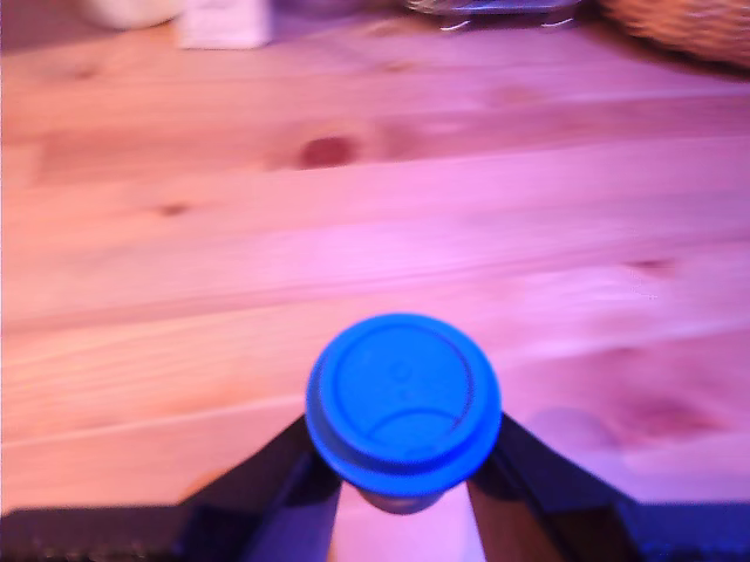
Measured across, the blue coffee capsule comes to 0.031 m.
